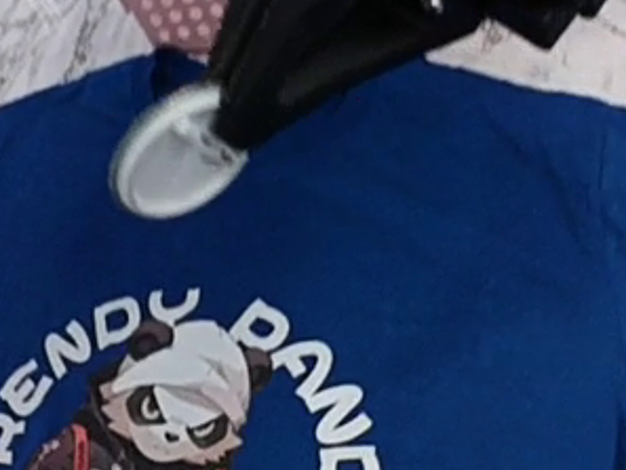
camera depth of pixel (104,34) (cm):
53
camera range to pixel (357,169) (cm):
39
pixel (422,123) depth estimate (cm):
40
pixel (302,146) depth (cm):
41
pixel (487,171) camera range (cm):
37
